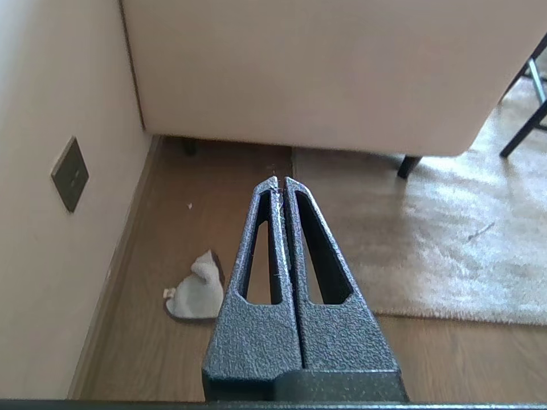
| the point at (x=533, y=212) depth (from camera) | 111.4 centimeters |
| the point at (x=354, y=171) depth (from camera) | 113.0 centimeters |
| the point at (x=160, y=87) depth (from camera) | 82.8 centimeters |
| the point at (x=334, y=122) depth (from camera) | 91.0 centimeters |
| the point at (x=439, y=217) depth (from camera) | 105.2 centimeters |
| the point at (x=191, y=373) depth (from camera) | 71.0 centimeters |
